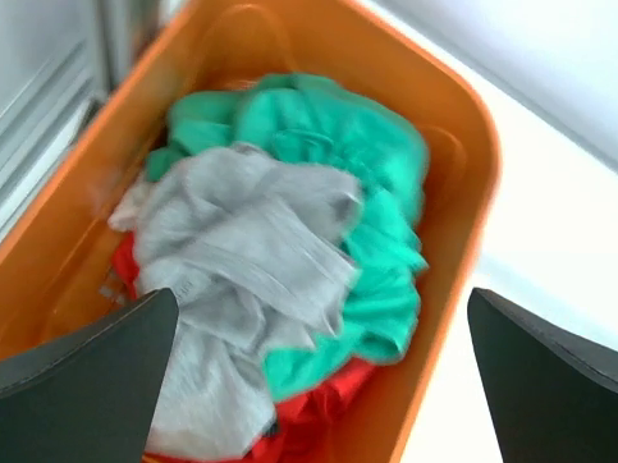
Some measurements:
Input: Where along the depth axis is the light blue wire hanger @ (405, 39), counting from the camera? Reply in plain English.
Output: I don't see any light blue wire hanger in this image.
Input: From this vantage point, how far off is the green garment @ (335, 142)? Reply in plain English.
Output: The camera is separated from the green garment @ (335, 142) by 38.3 cm.
